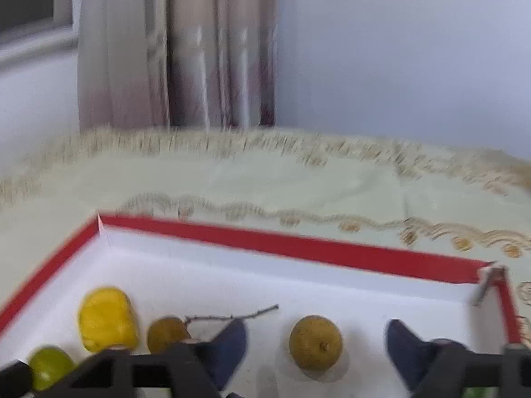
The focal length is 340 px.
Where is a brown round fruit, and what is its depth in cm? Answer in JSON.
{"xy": [316, 343], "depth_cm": 17.0}
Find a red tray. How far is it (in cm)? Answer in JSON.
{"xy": [281, 246], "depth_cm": 23.1}
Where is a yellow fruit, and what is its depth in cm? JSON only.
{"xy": [107, 321], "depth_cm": 16.9}
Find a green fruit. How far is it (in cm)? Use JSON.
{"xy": [51, 367], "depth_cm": 13.2}
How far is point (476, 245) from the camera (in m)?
0.285
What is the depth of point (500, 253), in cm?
27.9
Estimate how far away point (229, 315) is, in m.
0.211
